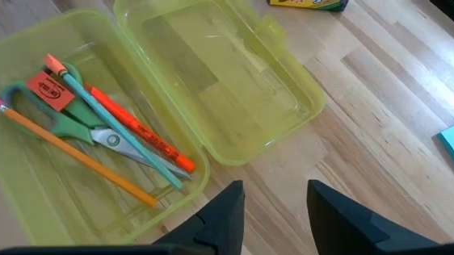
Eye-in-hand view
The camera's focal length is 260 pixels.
The camera's distance to the teal pen comes out to 9.5 inches.
Looking through the camera, the orange pencil is about 9.3 inches away.
The red eraser has a width of 0.8 inches.
The red eraser appears at a camera distance of 9.6 inches.
